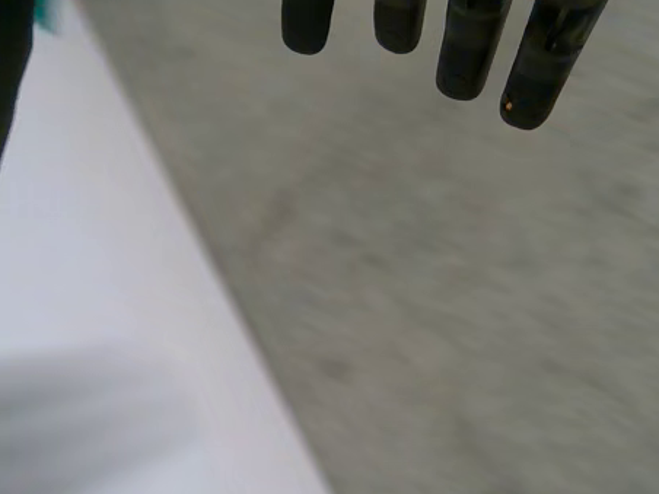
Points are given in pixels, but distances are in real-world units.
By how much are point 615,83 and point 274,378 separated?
0.450m

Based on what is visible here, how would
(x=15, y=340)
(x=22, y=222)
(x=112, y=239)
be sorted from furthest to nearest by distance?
(x=112, y=239) → (x=22, y=222) → (x=15, y=340)

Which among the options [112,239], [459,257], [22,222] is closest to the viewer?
[22,222]

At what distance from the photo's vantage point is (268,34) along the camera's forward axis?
0.671m

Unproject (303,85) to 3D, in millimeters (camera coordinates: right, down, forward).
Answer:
(-30, -183, 652)

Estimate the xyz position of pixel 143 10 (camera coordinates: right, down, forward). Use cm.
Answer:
(-24.0, -30.5, 72.7)

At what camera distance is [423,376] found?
588 millimetres

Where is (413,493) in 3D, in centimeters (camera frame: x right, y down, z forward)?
(8.4, 24.9, 58.1)

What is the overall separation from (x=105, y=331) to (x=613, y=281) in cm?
44.6

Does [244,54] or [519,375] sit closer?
[519,375]

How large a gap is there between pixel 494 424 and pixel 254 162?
379 mm

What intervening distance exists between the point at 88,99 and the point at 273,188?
226mm

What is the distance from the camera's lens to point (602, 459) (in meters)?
0.536

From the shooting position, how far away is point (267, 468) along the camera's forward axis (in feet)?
1.685

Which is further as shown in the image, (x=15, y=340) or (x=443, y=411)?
(x=443, y=411)

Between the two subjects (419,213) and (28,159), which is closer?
(28,159)

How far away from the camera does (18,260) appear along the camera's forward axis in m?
0.370

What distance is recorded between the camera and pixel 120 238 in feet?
1.668

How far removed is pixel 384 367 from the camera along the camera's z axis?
60.0cm

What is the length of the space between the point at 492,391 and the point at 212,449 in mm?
277

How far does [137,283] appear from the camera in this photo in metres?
0.490

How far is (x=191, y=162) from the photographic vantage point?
2.258 feet
